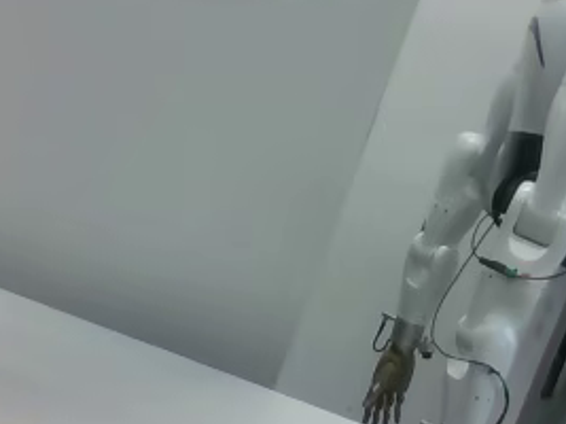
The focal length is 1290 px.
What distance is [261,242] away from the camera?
2.801ft

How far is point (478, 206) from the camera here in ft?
7.894

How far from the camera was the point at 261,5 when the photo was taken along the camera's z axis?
0.825m

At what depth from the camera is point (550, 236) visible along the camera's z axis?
1922mm

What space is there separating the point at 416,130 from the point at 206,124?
184.9 centimetres

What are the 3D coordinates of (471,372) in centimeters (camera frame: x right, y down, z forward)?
(27.3, 23.3, 192.7)

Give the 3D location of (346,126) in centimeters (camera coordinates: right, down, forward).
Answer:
(4.1, -5.6, 83.9)

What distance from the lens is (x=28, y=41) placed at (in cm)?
83.2

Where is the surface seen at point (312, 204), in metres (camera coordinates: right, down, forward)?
(0.019, -0.005, 0.849)

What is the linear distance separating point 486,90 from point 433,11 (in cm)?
19.0

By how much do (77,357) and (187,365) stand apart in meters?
0.085

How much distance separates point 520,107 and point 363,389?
844 mm

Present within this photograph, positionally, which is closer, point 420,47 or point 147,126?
point 147,126

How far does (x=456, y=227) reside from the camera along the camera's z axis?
243.7 cm

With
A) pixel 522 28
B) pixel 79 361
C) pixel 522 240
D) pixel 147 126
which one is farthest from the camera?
pixel 522 28

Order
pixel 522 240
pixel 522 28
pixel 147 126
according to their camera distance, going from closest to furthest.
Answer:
pixel 147 126 < pixel 522 240 < pixel 522 28

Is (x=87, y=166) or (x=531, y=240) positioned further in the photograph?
(x=531, y=240)

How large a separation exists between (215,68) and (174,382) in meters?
0.206

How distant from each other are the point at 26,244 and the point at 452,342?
1.367m

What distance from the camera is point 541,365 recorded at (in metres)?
2.099

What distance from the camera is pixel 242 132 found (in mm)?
840

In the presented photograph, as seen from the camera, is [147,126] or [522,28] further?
[522,28]

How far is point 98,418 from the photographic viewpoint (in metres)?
0.671
